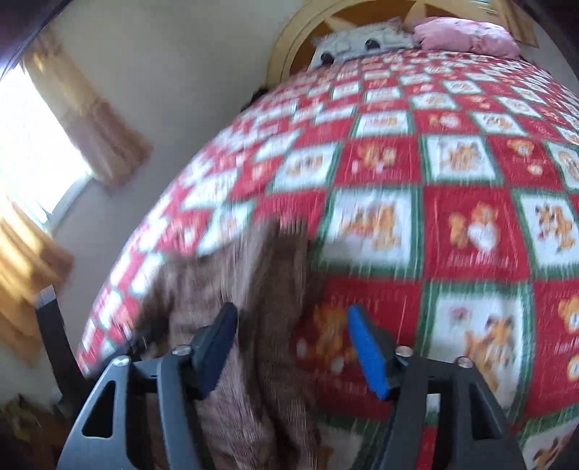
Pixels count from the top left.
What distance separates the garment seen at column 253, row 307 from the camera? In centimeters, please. ~13.4 centimeters.
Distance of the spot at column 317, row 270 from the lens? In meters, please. ~0.180 meters.
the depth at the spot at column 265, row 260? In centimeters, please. ~14.8 centimeters.
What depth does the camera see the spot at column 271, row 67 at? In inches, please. ~48.1 inches.
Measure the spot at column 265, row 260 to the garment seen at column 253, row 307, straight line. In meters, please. ~0.033 meters.
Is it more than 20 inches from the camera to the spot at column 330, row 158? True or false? False.
